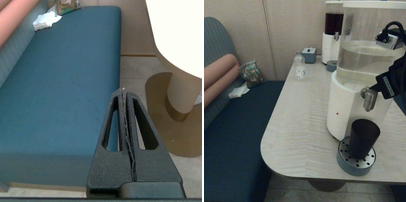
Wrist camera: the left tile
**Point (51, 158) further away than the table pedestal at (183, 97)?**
no

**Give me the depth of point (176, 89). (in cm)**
107.1

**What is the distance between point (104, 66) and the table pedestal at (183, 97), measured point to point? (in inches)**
20.5

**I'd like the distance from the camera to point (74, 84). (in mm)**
772

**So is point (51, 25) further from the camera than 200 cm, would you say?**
no

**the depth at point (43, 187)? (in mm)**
868

